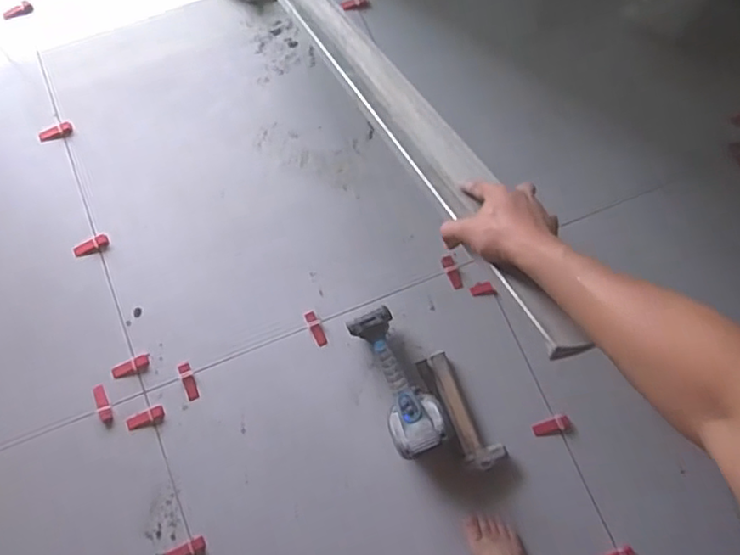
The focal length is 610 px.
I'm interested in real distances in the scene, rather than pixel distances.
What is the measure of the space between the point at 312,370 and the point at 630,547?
718 millimetres

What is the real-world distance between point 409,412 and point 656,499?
0.501 m

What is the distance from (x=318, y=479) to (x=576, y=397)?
54.8 centimetres

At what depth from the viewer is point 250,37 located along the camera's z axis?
144.4 centimetres

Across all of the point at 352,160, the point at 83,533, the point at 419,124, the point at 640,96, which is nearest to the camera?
the point at 419,124

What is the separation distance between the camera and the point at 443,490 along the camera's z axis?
3.986 feet

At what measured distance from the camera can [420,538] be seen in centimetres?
120.7

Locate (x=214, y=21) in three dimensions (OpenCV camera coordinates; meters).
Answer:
(-0.376, -0.620, 1.447)

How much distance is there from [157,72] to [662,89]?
1293 millimetres

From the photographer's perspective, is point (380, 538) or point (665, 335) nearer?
point (665, 335)

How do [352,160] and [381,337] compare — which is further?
[352,160]

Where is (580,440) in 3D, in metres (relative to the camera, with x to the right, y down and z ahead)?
(0.428, 0.332, 1.246)

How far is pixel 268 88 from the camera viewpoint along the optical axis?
1.414 meters

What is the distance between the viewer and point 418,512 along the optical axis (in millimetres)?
1218

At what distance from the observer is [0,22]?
1423 millimetres

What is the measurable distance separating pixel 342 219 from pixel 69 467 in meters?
0.748

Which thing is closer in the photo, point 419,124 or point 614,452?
point 419,124

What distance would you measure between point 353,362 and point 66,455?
596 millimetres

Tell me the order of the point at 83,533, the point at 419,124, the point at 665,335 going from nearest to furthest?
the point at 665,335, the point at 419,124, the point at 83,533

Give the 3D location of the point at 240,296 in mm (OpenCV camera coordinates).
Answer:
(-278, 41, 1293)

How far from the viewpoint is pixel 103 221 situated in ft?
4.327

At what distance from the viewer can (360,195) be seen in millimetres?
1365

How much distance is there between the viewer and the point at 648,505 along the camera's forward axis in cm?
118.3
